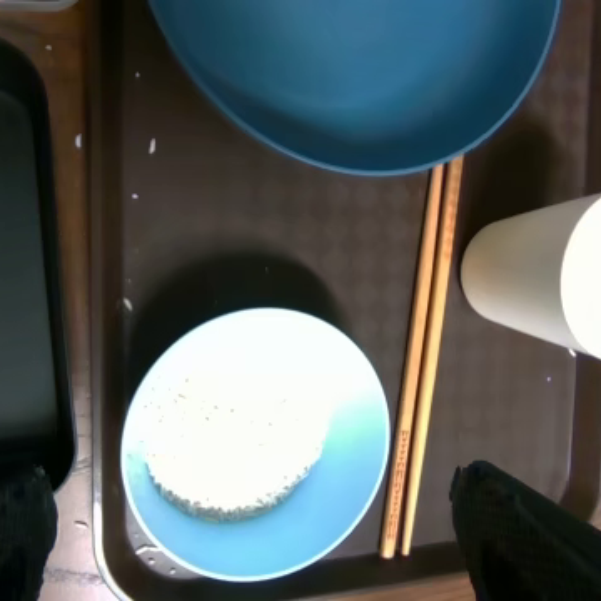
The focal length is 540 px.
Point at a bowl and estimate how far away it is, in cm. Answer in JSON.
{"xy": [284, 348], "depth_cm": 26.6}
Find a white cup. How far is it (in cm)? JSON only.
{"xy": [581, 267], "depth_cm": 22.5}
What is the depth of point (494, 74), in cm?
26.4
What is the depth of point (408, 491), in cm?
30.7
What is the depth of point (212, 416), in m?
0.265
